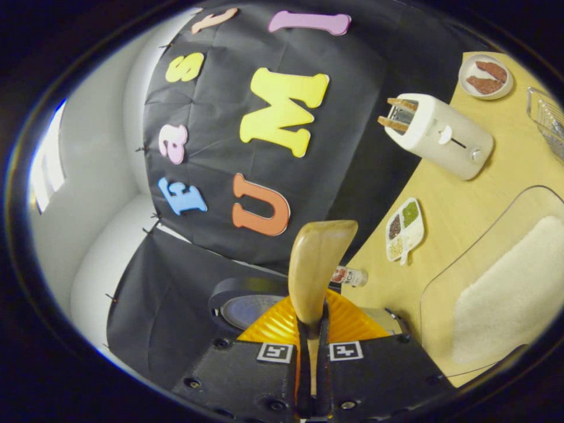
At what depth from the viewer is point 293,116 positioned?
59.7 centimetres

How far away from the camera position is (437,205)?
0.332m

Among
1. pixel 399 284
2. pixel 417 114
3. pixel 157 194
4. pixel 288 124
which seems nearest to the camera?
pixel 417 114

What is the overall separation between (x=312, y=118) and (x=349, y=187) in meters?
0.316

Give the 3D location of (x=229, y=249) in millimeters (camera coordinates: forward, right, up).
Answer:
(1069, -316, -250)

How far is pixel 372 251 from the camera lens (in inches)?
25.03

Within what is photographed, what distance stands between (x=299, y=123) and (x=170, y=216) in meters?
1.066

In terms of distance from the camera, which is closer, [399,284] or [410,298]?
[410,298]

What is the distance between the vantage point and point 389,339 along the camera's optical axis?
0.175 feet

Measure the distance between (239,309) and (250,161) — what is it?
0.633 metres

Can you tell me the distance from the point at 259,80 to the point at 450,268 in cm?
86.6

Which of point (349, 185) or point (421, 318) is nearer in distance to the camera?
point (421, 318)

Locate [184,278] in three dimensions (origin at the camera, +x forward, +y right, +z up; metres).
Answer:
(0.963, -0.602, -0.443)

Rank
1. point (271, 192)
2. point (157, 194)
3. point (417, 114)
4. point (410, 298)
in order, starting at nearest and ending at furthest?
point (417, 114), point (410, 298), point (271, 192), point (157, 194)

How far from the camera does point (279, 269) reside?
1022 millimetres

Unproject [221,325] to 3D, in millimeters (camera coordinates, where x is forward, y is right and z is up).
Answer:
(306, -136, -262)

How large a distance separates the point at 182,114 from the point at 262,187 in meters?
0.616

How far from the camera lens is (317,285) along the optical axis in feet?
0.288

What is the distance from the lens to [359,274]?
0.551 metres

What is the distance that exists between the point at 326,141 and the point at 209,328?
1.135 metres

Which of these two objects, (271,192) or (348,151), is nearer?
(348,151)

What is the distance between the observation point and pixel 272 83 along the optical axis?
54.4 centimetres

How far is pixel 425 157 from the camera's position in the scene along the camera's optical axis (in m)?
0.246
